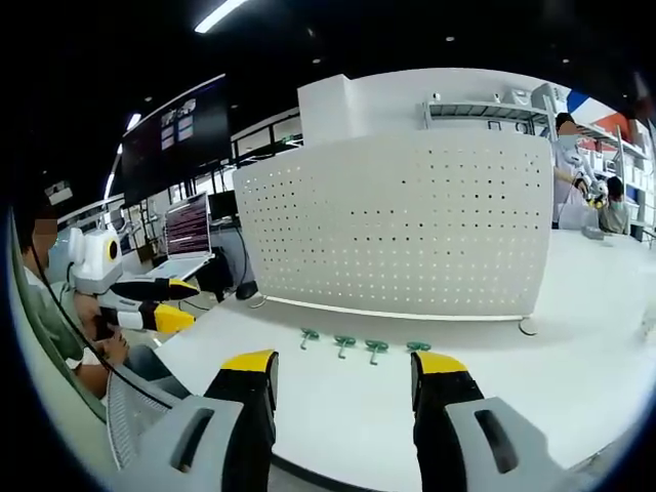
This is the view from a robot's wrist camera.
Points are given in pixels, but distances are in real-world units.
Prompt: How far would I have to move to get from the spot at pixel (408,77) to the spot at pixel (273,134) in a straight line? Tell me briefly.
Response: It comes to 2.71 m.

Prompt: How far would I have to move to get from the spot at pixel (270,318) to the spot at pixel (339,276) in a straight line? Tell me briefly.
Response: It comes to 0.21 m.

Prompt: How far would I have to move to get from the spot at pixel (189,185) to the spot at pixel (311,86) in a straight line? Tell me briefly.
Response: It comes to 2.66 m.

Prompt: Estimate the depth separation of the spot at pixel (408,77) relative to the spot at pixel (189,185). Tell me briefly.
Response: The spot at pixel (408,77) is 1.34 m farther back.

